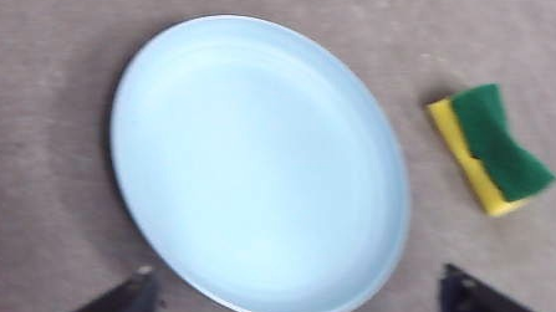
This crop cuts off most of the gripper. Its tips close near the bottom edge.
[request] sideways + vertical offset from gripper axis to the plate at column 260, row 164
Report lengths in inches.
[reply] left: 1.1 in; down: 2.2 in
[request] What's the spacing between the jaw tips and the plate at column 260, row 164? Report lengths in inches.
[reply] ~10.0 in
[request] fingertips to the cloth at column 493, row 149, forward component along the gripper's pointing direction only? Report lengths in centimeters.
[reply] ~32.7 cm
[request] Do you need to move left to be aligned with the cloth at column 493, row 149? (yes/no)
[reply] no
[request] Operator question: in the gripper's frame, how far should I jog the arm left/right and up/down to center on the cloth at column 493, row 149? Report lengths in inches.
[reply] right: 6.0 in; down: 2.8 in
